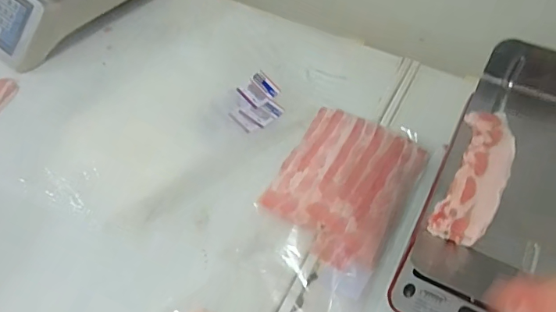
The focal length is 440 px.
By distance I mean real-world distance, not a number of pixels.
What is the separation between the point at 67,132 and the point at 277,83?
31.7 centimetres

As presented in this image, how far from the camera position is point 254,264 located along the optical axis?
52.5 cm

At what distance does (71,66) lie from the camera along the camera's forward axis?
0.723 meters

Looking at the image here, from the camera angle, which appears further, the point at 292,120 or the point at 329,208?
the point at 292,120

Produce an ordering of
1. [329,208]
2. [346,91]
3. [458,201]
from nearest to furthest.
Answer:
[458,201] → [329,208] → [346,91]

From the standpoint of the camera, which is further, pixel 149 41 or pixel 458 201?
pixel 149 41

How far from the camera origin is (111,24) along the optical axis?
0.777 meters

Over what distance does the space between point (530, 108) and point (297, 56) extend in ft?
1.157

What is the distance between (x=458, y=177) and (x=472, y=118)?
97mm

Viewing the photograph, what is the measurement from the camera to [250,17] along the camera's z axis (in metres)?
0.778

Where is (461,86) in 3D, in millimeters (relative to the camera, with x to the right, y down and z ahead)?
(293, -111, 708)

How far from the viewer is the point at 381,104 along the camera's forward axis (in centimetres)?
68.6

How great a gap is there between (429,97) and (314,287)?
0.365 m

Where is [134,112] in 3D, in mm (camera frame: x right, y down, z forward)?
(-215, -65, 666)

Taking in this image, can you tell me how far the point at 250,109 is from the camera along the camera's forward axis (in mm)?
664

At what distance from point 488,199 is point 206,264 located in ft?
1.068

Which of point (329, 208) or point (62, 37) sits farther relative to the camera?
point (62, 37)

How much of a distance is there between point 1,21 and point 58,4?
0.110 meters

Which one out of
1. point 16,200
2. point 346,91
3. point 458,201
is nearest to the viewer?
point 458,201

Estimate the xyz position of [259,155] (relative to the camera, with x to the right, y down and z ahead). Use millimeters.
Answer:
(-25, -1, 612)

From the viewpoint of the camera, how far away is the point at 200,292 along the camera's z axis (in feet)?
1.709

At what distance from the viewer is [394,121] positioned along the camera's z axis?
670 mm

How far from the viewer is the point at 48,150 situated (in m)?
0.623
